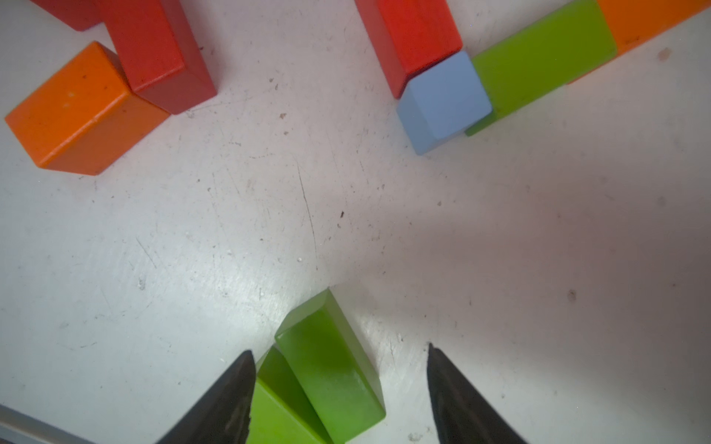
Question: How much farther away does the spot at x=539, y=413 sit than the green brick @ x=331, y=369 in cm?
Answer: 2.7

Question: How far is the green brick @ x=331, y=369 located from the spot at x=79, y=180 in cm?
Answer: 18.0

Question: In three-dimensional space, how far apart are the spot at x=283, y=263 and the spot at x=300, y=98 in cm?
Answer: 9.1

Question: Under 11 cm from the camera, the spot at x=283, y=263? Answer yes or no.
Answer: No.

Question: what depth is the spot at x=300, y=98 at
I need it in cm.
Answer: 14.5

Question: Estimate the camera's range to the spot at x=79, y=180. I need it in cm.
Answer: 14.9

